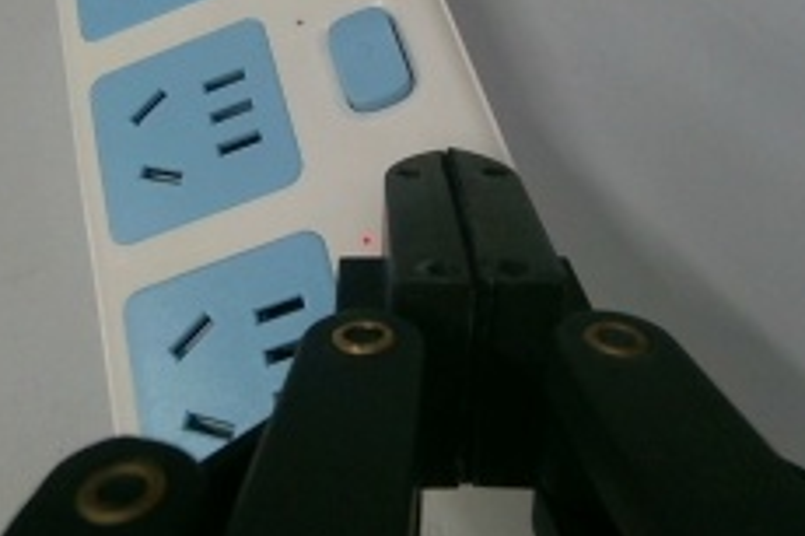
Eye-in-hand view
Which way, right or left, should you tell someone standing behind the camera and facing the same way to turn so the power strip is straight ahead?

left

Pulling the power strip toward the side edge of the photo it's farthest from: left or right?

right

